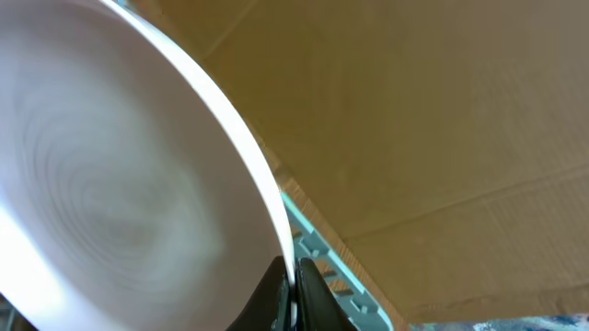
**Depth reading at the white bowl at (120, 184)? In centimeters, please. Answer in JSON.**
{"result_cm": 11.1}

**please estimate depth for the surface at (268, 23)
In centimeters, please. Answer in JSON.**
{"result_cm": 38.7}

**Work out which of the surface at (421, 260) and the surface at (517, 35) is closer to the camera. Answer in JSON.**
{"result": "surface at (517, 35)"}

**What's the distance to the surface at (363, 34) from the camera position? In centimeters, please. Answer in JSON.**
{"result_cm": 34.8}

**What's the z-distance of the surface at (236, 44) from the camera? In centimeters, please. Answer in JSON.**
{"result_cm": 41.9}

